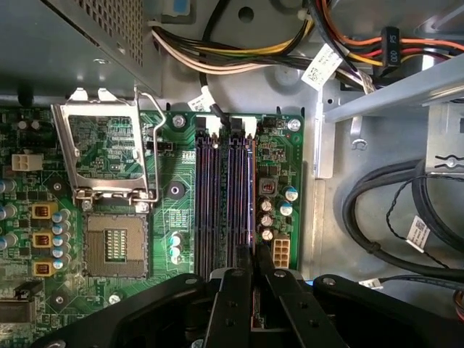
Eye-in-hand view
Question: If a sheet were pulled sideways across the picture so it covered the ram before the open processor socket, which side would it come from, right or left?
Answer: Right

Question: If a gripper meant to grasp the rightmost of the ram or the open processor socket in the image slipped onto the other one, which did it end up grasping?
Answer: The open processor socket

